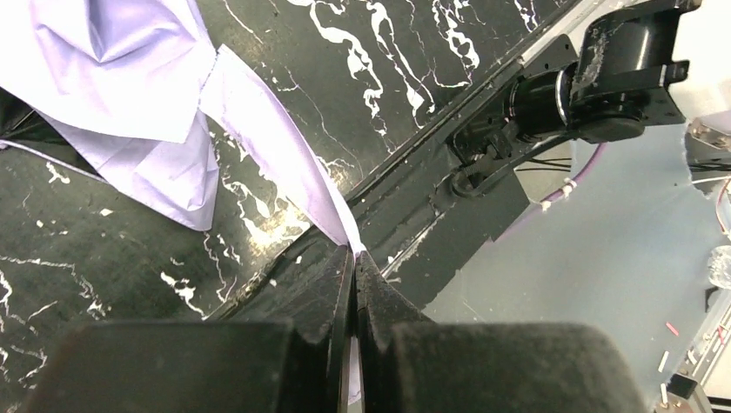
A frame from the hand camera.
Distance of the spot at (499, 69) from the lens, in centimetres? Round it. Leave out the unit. 38
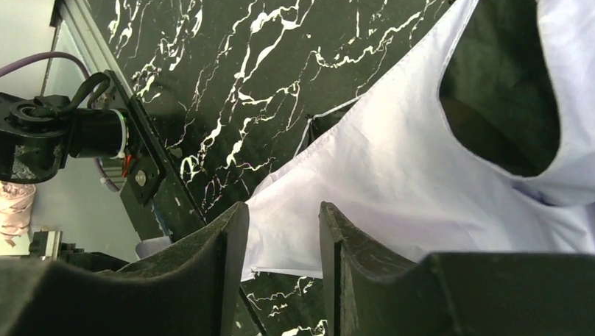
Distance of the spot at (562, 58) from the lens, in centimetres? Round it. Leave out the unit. 10
